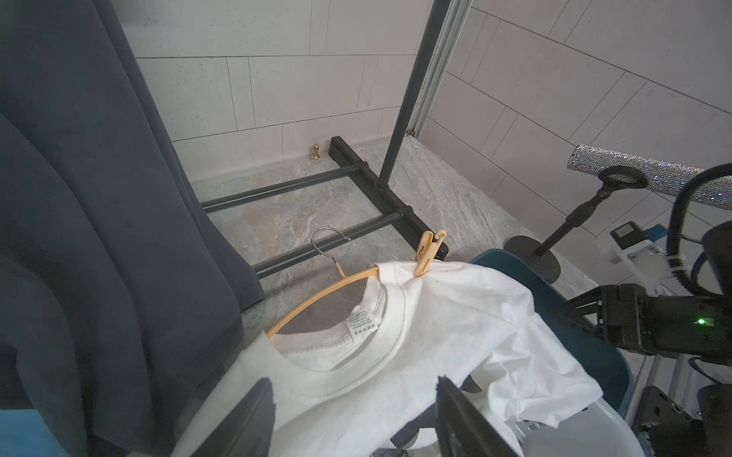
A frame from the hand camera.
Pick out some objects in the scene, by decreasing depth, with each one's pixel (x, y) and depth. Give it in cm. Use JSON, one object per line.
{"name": "black round-base stand", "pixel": [546, 266], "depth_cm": 52.3}
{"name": "black metal clothes rack", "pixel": [394, 212], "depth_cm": 51.1}
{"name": "teal laundry basket", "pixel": [601, 361], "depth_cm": 38.0}
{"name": "yellow clothespin", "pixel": [430, 243], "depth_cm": 31.3}
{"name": "wooden clothes hanger", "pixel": [430, 243], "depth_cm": 31.3}
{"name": "white t-shirt", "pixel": [339, 390], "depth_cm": 22.3}
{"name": "dark gray garment", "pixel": [98, 202], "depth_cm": 20.3}

